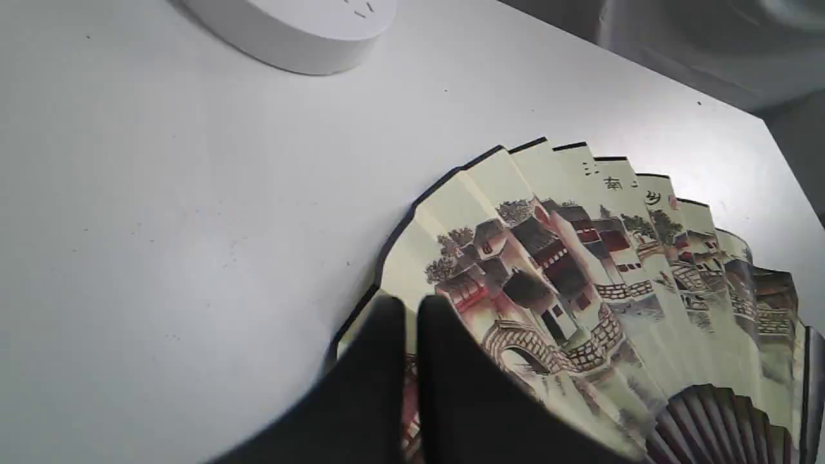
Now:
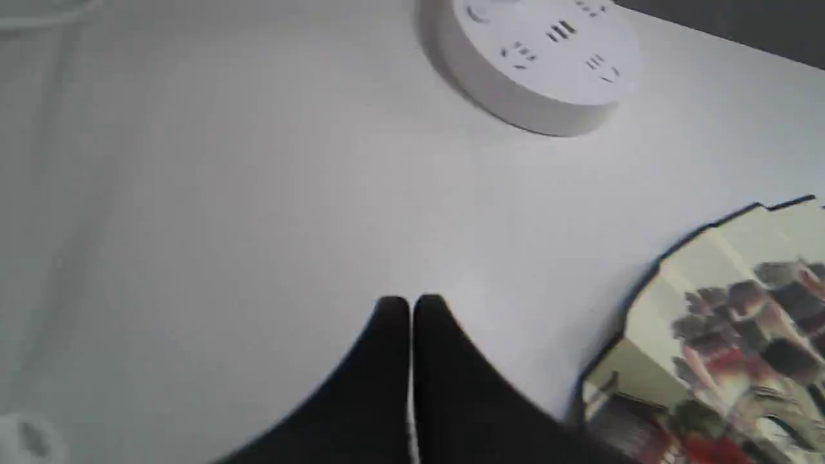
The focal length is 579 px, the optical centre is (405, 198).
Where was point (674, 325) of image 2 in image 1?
[428, 269]
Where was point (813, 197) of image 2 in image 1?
[545, 139]
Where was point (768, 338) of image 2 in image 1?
[510, 272]
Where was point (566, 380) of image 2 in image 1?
[320, 343]
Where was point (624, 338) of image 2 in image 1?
[379, 290]
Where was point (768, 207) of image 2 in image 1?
[509, 150]
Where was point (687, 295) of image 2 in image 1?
[440, 238]
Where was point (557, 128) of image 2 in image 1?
[309, 65]
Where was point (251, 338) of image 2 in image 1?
out of view
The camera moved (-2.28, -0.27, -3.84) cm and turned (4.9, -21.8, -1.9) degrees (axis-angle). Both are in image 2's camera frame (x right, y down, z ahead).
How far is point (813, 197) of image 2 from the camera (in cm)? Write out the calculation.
In image 1: (545, 139)
Lens distortion: small
Without the rotation = (545, 139) rotated by (-4.9, 21.8, 1.9) degrees = (816, 193)
Parallax in y = 193 - 197 = -4 px, too small to triangulate
Estimated depth ~ 44.1 cm
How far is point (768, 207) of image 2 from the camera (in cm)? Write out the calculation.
In image 1: (509, 150)
Lens distortion: small
Without the rotation = (509, 150) rotated by (-4.9, 21.8, 1.9) degrees = (767, 205)
Parallax in y = 205 - 207 = -2 px, too small to triangulate
Estimated depth ~ 42.6 cm
